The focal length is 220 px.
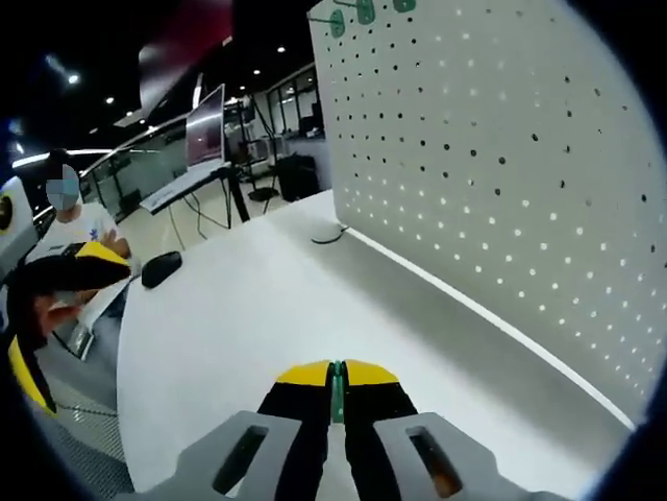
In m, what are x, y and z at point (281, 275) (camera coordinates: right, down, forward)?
(-0.073, 0.022, 0.286)

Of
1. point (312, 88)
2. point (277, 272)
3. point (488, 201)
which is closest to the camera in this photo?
point (488, 201)

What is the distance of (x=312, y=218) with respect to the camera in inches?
16.14

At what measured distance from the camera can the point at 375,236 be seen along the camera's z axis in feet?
0.98

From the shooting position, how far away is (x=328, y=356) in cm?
18.5

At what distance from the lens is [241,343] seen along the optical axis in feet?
0.66

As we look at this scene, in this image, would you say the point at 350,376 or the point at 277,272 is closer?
the point at 350,376

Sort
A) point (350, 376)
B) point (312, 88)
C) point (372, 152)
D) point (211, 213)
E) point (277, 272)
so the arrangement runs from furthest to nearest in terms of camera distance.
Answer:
1. point (312, 88)
2. point (211, 213)
3. point (277, 272)
4. point (372, 152)
5. point (350, 376)

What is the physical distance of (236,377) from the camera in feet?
0.56

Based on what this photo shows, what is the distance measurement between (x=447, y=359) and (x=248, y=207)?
3.09 metres

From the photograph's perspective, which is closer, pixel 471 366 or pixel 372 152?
pixel 471 366

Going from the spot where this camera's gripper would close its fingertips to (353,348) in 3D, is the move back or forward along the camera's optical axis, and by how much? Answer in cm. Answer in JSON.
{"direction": "forward", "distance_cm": 6.2}

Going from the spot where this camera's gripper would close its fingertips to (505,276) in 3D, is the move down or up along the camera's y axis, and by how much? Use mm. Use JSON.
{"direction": "up", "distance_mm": 40}

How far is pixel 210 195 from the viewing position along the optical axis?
3.47 m

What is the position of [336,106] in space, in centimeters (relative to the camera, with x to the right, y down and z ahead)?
(-0.2, -19.5, 23.6)

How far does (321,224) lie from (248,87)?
614.2cm

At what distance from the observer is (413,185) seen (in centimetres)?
20.7

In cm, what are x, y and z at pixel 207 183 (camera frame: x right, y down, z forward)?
(-34.2, -19.9, 48.7)

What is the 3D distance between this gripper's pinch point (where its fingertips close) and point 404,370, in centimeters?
7.1

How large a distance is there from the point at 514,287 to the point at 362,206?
21.4 cm

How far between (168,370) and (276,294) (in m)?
0.17

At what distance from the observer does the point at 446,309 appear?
0.21 metres

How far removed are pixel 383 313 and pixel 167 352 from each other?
10.22 inches

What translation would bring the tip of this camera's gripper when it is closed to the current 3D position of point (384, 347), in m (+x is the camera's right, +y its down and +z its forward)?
(0.031, 0.025, 0.058)

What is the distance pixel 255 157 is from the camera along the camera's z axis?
4.23 metres

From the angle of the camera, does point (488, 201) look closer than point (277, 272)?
Yes

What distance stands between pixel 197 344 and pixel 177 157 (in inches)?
242.03
